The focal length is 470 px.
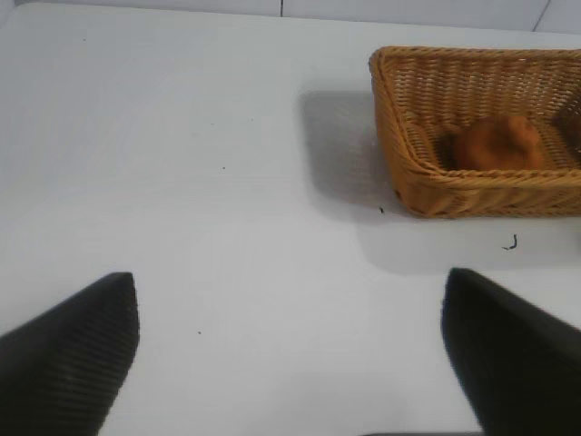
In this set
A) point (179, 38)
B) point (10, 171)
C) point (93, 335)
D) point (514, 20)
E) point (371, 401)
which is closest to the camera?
point (93, 335)

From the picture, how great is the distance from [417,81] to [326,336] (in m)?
0.298

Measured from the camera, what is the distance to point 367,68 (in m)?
0.621

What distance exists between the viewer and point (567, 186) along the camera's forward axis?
0.392m

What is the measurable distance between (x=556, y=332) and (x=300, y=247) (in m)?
0.352

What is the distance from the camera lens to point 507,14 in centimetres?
69.7

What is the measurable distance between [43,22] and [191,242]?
408 mm

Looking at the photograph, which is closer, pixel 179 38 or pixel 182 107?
pixel 182 107

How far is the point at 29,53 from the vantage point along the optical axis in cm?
57.9

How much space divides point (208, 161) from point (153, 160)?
0.182 ft

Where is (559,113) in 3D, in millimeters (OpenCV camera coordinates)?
(311, -109, 557)

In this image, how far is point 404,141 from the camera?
0.408 metres

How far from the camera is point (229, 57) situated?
1.998ft

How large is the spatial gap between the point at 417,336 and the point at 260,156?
24.1 centimetres

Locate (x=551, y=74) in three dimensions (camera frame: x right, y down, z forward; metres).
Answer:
(0.284, -0.146, 0.525)

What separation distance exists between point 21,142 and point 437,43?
0.546 m

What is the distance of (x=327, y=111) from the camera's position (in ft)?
1.843

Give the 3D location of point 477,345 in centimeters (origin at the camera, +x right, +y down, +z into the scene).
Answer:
(4.1, 3.1, 10.5)

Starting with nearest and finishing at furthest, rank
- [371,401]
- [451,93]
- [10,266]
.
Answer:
[371,401] → [10,266] → [451,93]

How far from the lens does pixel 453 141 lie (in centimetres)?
53.2

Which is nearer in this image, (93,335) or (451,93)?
(93,335)

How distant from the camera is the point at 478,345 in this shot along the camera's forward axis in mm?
105

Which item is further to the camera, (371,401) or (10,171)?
(10,171)
